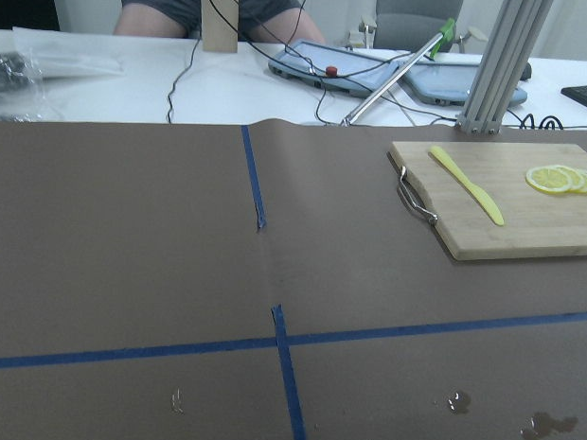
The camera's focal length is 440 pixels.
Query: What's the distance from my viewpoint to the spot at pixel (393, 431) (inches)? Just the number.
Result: 13.4
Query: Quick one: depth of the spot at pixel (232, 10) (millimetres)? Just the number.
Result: 1131
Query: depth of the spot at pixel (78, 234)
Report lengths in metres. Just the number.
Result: 0.470
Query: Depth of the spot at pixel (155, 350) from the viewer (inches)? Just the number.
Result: 14.7
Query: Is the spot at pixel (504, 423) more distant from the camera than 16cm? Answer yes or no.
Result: Yes.
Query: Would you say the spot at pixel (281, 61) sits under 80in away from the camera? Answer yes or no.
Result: Yes.
